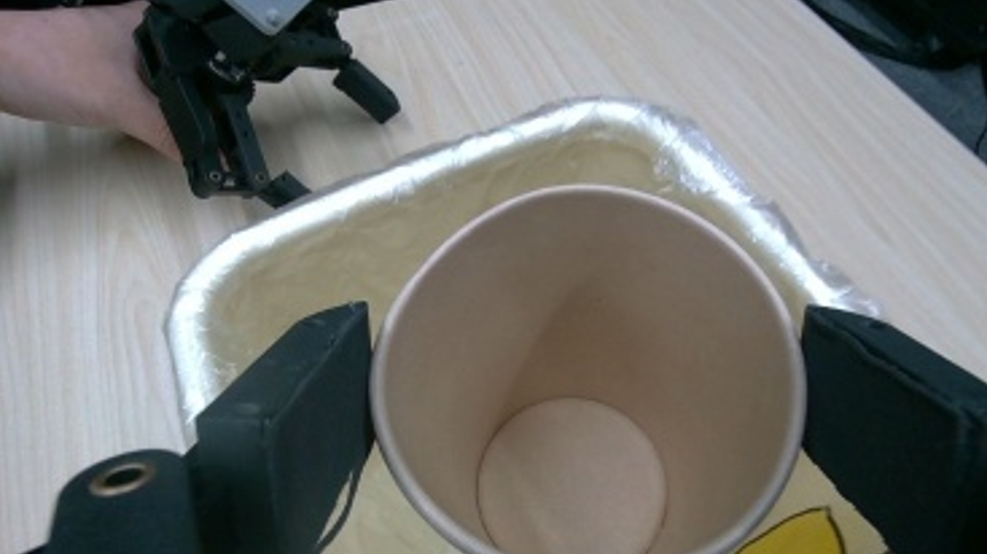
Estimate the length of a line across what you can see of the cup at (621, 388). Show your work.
Actual span ≈ 6.7 cm
Edge pixels: (372, 388), (802, 388)
Span in pixels = 802 - 372 = 430 px
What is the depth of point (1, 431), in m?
0.271
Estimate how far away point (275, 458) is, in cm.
6.3
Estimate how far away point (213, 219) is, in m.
0.339
